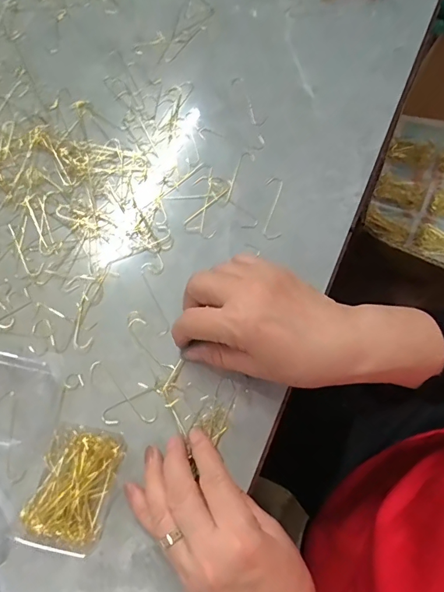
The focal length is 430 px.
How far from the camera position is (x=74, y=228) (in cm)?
37.0

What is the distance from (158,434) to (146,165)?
23.9 cm

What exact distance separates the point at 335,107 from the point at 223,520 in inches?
15.07

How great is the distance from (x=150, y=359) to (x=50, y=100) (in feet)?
0.93

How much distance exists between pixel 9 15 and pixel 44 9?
0.127 feet

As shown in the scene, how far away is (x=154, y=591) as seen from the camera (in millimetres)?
276

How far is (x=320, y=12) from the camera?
474 mm

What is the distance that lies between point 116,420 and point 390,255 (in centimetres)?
33.0

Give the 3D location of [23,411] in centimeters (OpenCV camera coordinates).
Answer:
(-14.6, 8.4, 31.5)

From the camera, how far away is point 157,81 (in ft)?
1.44

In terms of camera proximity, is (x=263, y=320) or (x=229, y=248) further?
(x=229, y=248)

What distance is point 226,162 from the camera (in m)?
0.40

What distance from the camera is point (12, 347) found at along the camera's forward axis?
1.084 ft

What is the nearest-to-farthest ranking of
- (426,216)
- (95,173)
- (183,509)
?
(183,509), (95,173), (426,216)

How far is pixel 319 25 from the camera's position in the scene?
45.9 cm

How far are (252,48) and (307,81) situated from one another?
0.07m

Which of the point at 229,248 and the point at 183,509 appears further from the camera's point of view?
the point at 229,248

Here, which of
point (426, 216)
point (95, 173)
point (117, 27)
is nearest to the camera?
point (95, 173)

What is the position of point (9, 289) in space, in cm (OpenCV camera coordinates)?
(-17.3, -0.5, 35.0)

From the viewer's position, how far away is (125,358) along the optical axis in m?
0.33

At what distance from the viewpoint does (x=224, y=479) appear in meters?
0.26

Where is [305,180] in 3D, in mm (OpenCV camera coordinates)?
(77, -107, 396)

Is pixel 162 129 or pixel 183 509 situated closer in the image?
pixel 183 509
